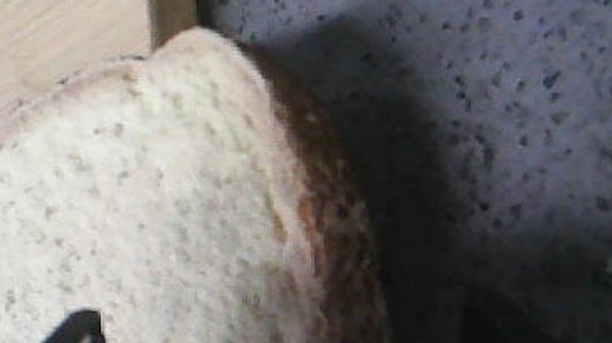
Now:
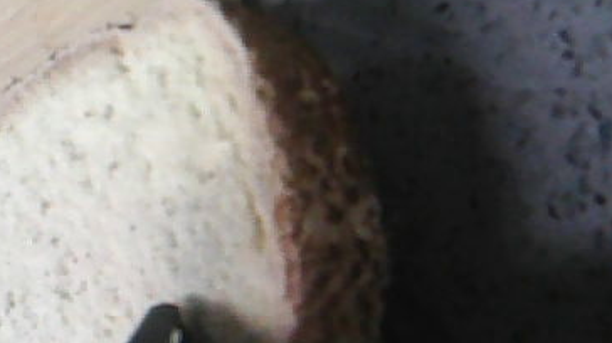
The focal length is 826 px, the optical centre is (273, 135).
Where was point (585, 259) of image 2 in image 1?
[472, 252]
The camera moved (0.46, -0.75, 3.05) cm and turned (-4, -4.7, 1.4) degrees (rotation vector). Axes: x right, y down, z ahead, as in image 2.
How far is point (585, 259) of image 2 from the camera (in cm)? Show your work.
Same point in image 1: (472, 252)
Lens distortion: small
Corrected for the turn = (472, 252) rotated by (4, 4.7, -1.4) degrees = (546, 190)
Parallax in y = 190 - 259 = -69 px
Pixels from centre = 190 - 135 = 55 px
Depth = (focal length * move down - pixels from centre * move ahead) / parallax = (826 * (-0.75) - 55 * 3.05) / (-69) = (-619.5 - 167.75) / (-69) = -787.25 / (-69) = 11.4 cm
